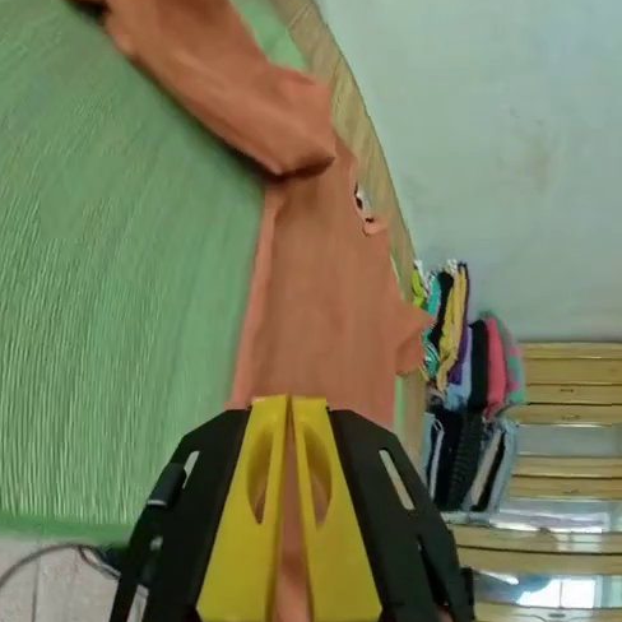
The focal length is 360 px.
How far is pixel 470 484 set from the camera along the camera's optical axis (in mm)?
1122

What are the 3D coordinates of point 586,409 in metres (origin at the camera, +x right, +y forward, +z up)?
(1.355, 1.424, -0.383)

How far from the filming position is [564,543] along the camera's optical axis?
117.0 centimetres

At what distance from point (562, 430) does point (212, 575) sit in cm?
189.7

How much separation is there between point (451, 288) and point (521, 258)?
39.1 cm

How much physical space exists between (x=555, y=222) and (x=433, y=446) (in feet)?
3.022

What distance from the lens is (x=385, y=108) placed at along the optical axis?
2.896 feet

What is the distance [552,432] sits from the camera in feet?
4.719

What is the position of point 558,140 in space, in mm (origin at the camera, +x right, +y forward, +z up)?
(673, 841, 514)

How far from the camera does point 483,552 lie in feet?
4.235

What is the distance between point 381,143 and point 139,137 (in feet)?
2.844

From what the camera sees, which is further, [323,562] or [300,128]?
[300,128]

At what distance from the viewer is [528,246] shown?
3.994 feet

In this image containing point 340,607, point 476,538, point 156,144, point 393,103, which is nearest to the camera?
point 340,607

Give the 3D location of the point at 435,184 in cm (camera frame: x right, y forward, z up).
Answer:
(37.4, 107.0, 40.1)

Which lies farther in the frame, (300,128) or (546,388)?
(546,388)

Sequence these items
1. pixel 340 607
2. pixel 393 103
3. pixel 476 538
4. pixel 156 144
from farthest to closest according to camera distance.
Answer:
pixel 476 538 → pixel 393 103 → pixel 156 144 → pixel 340 607

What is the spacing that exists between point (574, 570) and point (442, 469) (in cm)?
90.8

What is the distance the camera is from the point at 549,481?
4.378 feet

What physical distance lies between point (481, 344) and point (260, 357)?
1.295 m

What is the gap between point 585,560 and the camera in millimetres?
1089

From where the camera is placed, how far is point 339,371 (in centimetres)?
51.2

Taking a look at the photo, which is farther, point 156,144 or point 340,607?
point 156,144
